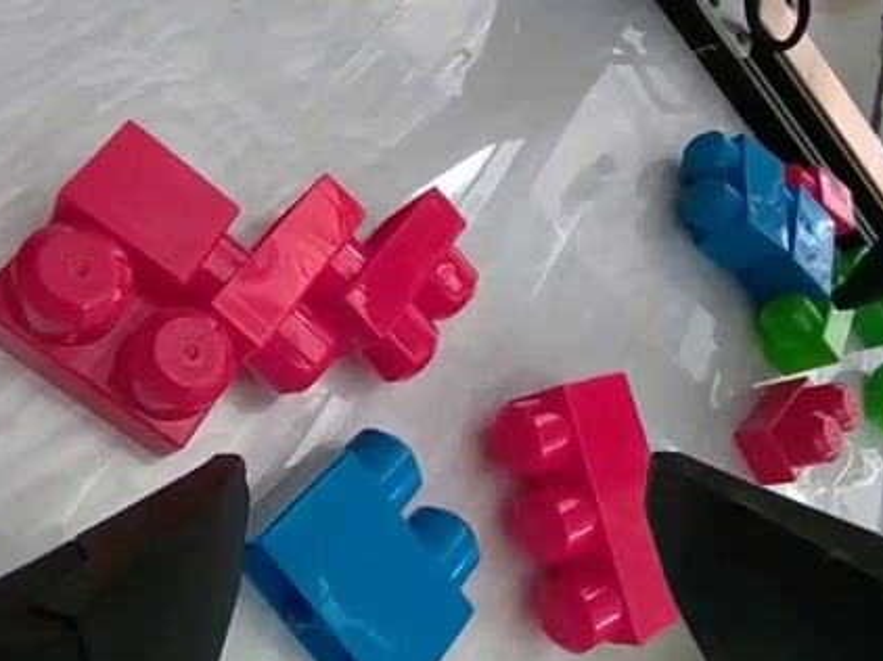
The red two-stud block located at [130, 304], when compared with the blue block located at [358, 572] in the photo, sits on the left.
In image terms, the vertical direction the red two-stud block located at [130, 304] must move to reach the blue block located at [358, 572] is down.
